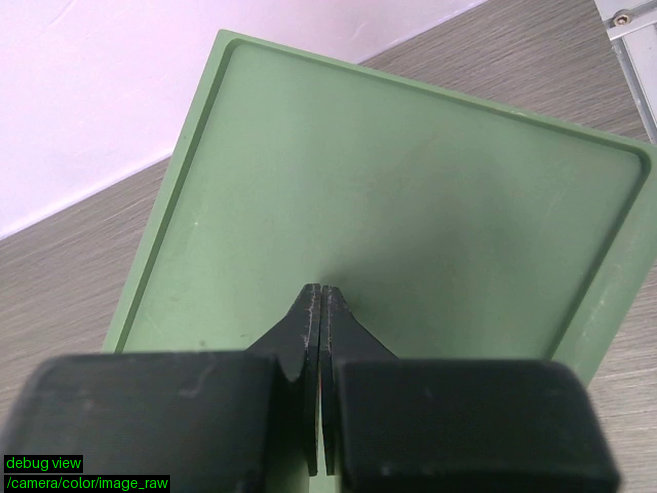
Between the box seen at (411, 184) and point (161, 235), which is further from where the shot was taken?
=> Point (161, 235)
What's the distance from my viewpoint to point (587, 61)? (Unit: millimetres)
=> 303 mm
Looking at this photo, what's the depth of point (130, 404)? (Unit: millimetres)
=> 32 mm
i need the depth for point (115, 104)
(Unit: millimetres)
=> 355 mm
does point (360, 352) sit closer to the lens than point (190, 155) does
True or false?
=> True
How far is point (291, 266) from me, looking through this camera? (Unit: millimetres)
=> 160 mm
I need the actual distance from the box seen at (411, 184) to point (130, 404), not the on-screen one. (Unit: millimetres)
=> 131 mm
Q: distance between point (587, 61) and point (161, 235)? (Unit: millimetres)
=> 328 mm
